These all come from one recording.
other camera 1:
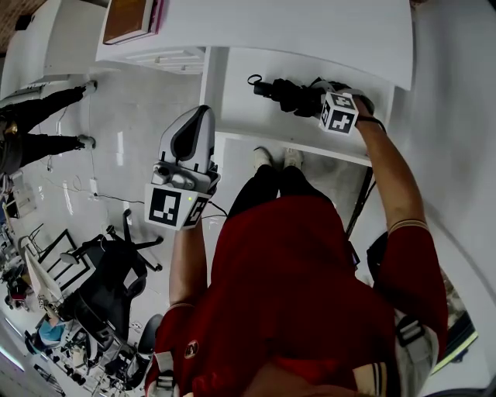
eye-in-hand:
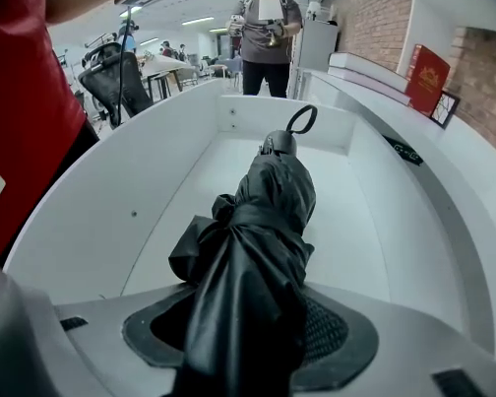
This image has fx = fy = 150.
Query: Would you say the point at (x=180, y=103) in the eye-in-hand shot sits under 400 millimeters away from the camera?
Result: Yes
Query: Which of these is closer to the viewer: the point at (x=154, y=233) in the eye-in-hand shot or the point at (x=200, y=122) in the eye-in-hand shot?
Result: The point at (x=154, y=233) in the eye-in-hand shot
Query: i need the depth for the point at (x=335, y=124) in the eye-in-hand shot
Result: Around 261 millimeters
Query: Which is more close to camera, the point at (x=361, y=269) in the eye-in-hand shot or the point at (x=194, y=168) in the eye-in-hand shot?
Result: The point at (x=361, y=269) in the eye-in-hand shot
